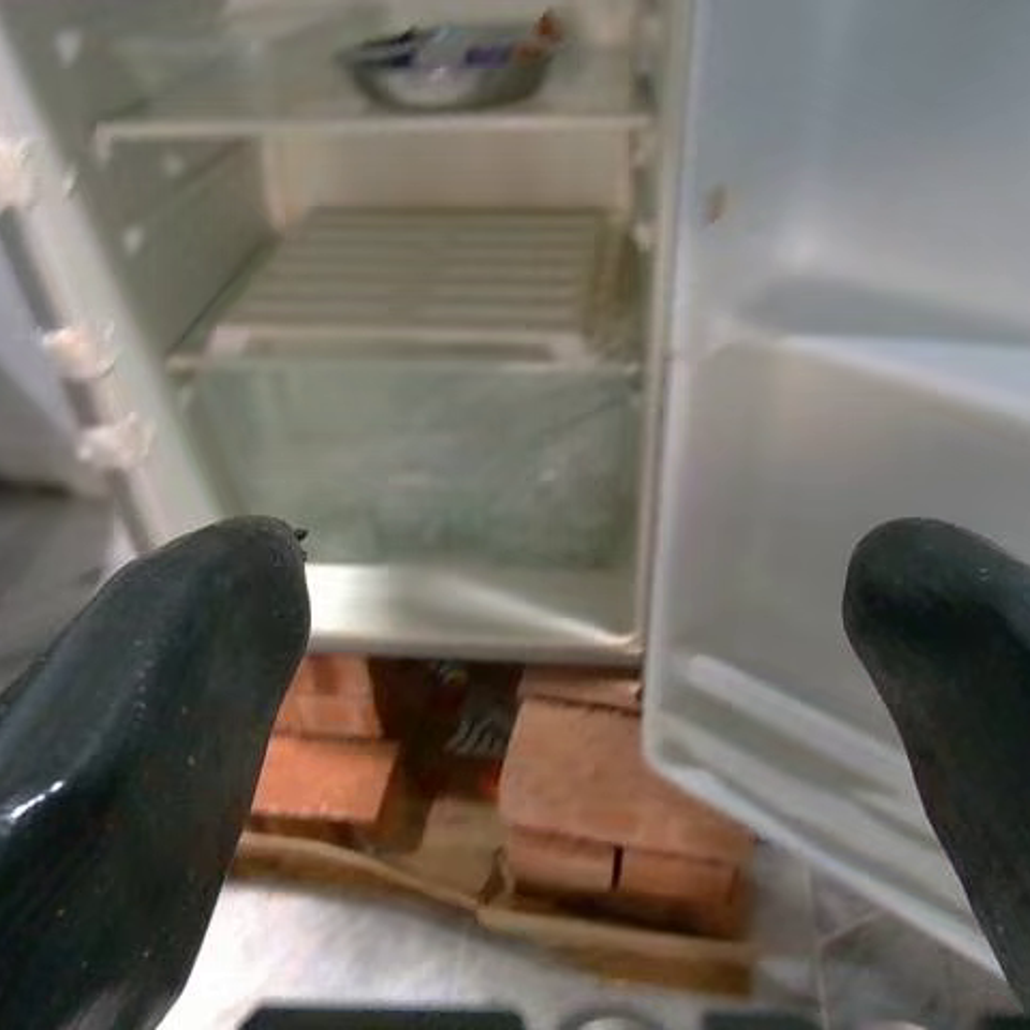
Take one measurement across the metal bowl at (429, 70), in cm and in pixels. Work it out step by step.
Physical size: about 13.3 cm
Endpoints: (352, 78), (555, 57)
Apparent size = sqrt((555 - 352)^2 + (78 - 57)^2) = 204 px
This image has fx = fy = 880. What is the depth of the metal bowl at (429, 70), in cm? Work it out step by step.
Depth = focal length * physical size / apparent size = 880 * 13.3 / 204 = 57.4 cm
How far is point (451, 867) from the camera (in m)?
0.84
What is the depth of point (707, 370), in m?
0.41
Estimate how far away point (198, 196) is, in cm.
72.5
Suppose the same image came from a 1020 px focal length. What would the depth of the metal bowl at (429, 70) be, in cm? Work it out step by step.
Depth = focal length * physical size / apparent size = 1020 * 13.3 / 204 = 66.5 cm
